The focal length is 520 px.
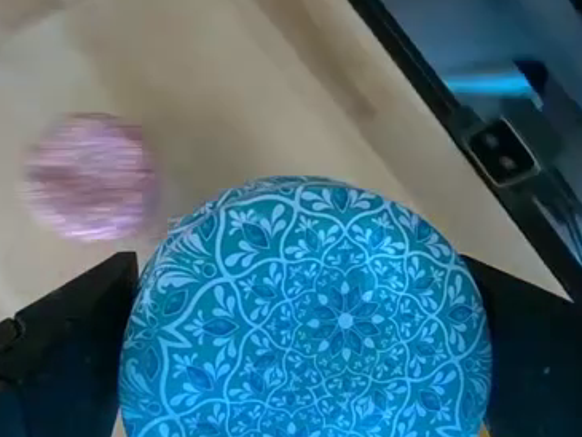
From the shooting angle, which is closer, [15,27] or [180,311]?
[180,311]

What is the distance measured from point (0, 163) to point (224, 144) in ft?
0.49

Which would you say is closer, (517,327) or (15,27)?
(517,327)

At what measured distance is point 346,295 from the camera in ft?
0.26

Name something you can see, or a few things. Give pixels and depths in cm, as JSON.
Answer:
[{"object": "pale blue holder", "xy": [306, 330], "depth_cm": 8.0}]

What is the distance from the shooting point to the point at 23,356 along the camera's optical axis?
0.207 ft

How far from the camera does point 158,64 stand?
0.31 metres

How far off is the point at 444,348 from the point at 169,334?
0.139 ft

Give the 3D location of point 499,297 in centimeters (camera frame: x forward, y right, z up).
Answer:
(9.0, 3.5, -1.3)

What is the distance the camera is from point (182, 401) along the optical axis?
0.08m

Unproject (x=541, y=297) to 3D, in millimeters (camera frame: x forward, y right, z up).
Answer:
(88, 41, -13)

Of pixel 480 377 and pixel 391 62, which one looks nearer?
pixel 480 377

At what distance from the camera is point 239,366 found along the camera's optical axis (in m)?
0.08

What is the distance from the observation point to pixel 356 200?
82 mm

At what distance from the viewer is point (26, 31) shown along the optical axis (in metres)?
0.30

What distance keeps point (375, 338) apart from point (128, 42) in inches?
11.08

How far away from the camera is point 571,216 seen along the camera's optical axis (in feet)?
1.15
